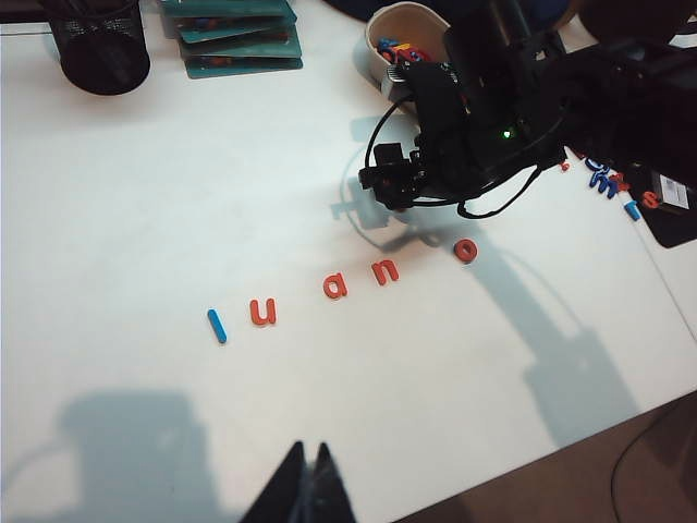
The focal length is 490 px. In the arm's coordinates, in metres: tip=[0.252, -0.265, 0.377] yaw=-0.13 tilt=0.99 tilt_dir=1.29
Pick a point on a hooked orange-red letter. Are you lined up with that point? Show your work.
Hooked orange-red letter: at (257, 320)
Going straight down, the gripper lands at: (247, 501)
Gap right in the image: about -0.009 m, ignoring height (the point only appears right of the landing spot because of the viewpoint)
Gap up in the image: about 0.147 m
Image right, in the arm's axes = (cos(yaw), sin(yaw)) = (cos(-0.13), sin(-0.13)) = (0.992, -0.130)
Image up, in the arm's axes = (-sin(yaw), cos(yaw)) = (0.130, 0.992)
Move = gap right * image right + gap up * image up = -0.009 * (0.992, -0.130) + 0.147 * (0.130, 0.992) = (0.010, 0.147) m
Target = tip + move = (0.252, -0.265) + (0.010, 0.147) = (0.262, -0.118) m
Distance to move = sqrt(0.010^2 + 0.147^2) = 0.147 m
Lined up (within 0.02 m)? 0.147 >= 0.02, so no
